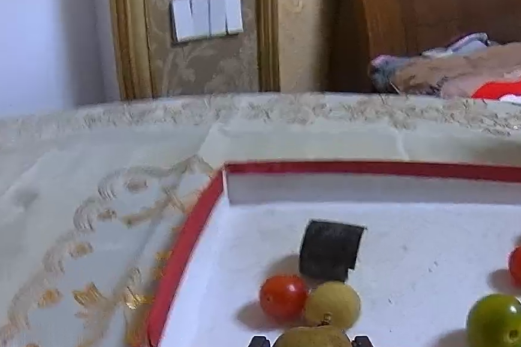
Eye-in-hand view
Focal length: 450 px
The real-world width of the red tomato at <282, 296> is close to 2.5cm.
